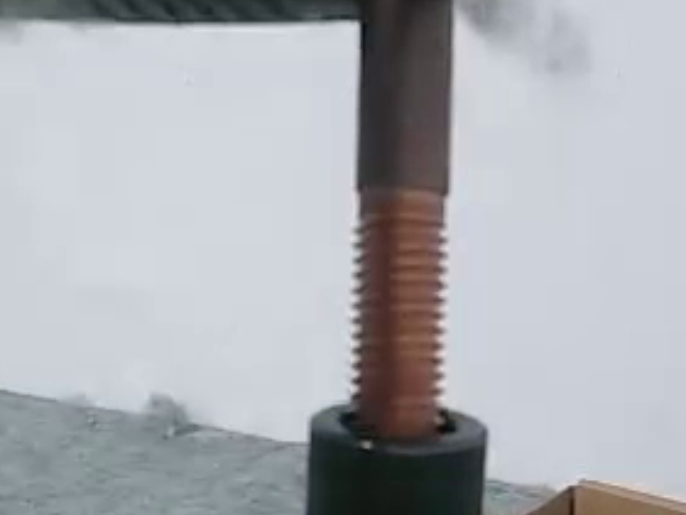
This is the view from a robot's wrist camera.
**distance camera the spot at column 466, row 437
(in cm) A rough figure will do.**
12 cm

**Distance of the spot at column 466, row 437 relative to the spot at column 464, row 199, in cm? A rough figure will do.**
41 cm

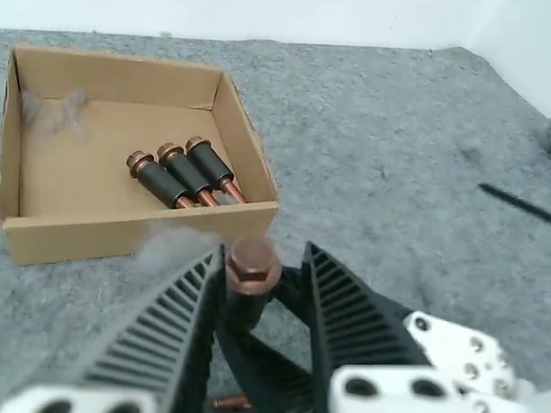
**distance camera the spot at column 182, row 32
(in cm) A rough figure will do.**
50 cm

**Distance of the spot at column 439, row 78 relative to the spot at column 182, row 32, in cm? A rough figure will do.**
38 cm

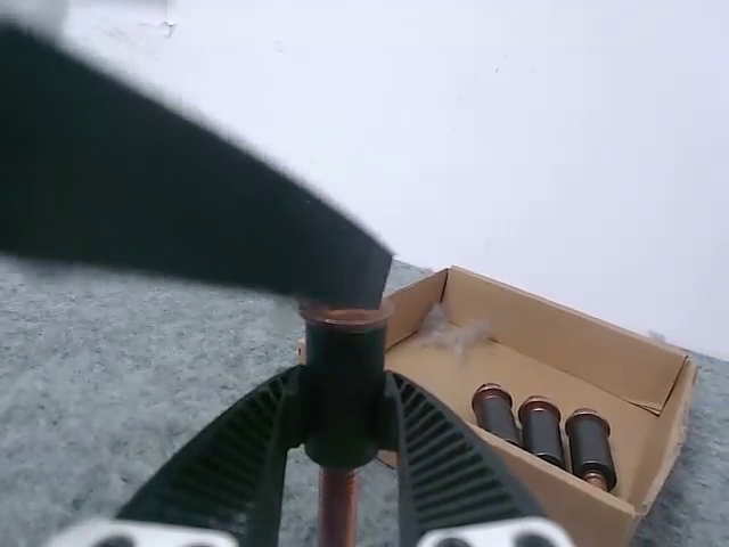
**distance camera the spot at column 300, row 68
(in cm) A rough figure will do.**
53 cm

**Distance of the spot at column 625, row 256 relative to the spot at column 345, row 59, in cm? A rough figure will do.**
32 cm

